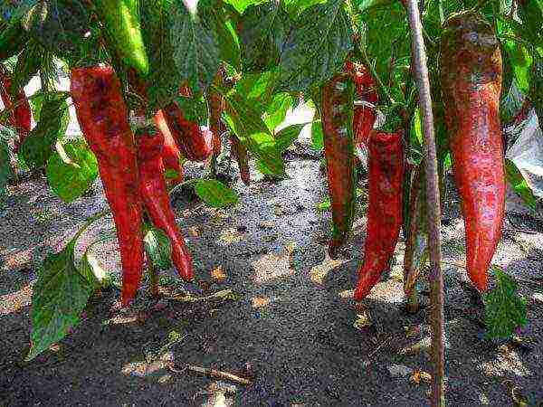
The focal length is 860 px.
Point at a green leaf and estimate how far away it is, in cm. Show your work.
Location: (56, 300)
Endpoints: (33, 358), (73, 241)
Apparent size = √((73 − 33)² + (358 − 241)²) = 124 px
Actual size ≈ 11.3 cm
Depth = focal length × actual size ÷ apparent size = 860 × 11.3 ÷ 124 = 78.4 cm
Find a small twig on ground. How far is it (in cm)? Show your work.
Location: (211, 373)
Endpoints: (168, 365), (251, 382)
Apparent size = √((251 − 168)² + (382 − 365)²) = 85 px
Actual size ≈ 8.2 cm
Depth = focal length × actual size ÷ apparent size = 860 × 8.2 ÷ 85 = 83.0 cm
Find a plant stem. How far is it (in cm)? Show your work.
Location: (153, 279)
Endpoints: (150, 260), (155, 297)
Apparent size = √((155 − 150)² + (297 − 260)²) = 37 px
Actual size ≈ 4.0 cm
Depth = focal length × actual size ÷ apparent size = 860 × 4.0 ÷ 37 = 93.0 cm
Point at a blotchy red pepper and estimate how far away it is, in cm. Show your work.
Location: (476, 134)
Endpoints: (468, 12), (484, 288)
Apparent size = √((484 − 468)² + (288 − 12)²) = 276 px
Actual size ≈ 19.9 cm
Depth = focal length × actual size ÷ apparent size = 860 × 19.9 ÷ 276 = 62.0 cm
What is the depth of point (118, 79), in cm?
67.7
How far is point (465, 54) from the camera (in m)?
0.619
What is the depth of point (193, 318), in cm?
91.5
